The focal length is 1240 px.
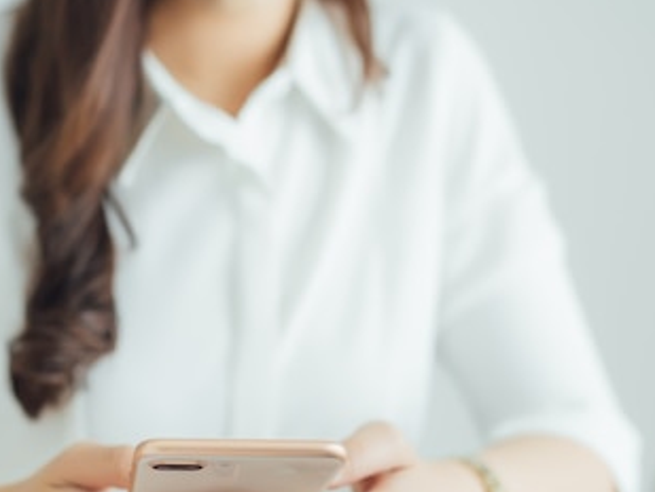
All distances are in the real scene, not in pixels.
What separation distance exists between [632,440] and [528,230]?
0.23m

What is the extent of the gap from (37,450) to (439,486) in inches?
15.8

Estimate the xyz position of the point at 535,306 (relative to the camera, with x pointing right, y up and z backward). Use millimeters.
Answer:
(187, -55, -1145)

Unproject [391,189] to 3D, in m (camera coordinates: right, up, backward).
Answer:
(0.06, 0.05, -1.19)

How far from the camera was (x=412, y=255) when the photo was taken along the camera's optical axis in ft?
3.84

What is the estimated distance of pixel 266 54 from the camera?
118cm

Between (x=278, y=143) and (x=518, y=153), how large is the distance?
0.84 feet

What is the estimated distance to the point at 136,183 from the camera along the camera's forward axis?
111 centimetres

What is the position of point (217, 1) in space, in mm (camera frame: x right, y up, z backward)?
(-92, 204, -1042)

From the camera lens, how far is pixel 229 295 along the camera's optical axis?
1.10 m

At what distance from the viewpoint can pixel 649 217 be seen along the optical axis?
1.75 m

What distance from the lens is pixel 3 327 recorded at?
3.50 feet

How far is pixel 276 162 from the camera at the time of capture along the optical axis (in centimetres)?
116

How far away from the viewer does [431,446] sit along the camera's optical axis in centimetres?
180

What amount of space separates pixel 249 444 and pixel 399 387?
0.62 meters

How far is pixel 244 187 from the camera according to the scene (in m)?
1.11

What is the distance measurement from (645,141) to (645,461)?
44cm

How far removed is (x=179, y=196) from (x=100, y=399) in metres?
0.20
